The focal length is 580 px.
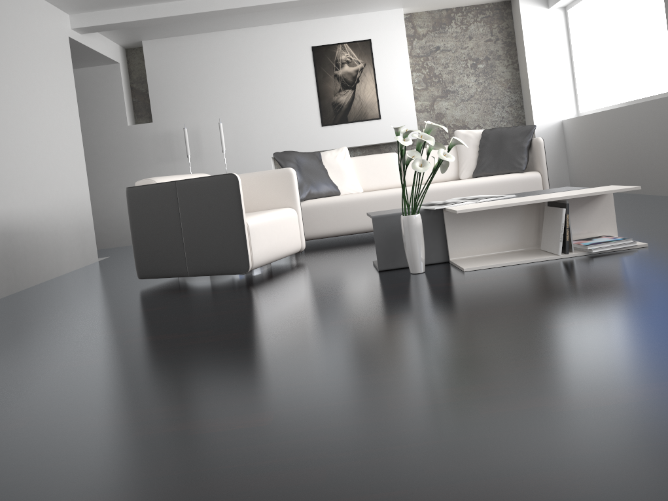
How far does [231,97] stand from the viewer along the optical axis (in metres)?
6.98

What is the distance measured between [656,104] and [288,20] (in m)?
4.14

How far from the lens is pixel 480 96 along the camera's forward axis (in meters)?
7.27

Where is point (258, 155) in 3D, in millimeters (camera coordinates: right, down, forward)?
(-936, -1180, 7075)

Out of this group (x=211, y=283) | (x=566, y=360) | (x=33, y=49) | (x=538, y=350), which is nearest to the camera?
(x=566, y=360)

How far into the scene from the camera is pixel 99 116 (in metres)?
7.00

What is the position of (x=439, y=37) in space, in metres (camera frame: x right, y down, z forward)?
(1.37, -2.74, 7.17)

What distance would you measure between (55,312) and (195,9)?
11.8 feet

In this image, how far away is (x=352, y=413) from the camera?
1.46 m

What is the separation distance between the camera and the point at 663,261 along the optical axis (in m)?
2.63

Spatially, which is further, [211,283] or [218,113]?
[218,113]

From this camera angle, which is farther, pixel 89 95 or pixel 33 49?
pixel 89 95

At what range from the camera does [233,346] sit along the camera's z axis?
2.17 m

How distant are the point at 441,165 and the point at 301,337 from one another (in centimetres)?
136

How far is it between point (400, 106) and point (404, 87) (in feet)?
0.76

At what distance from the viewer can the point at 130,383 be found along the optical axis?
1898 millimetres

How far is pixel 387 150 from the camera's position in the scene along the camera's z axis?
7356 millimetres

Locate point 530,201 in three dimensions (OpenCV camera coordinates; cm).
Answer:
(100, -25, 293)

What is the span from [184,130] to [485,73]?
12.7ft

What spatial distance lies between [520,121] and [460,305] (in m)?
5.67

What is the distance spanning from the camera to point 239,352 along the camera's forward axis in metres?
2.08

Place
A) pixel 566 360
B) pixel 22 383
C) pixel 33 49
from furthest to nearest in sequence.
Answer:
pixel 33 49, pixel 22 383, pixel 566 360

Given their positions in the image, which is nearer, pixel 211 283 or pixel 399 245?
pixel 399 245
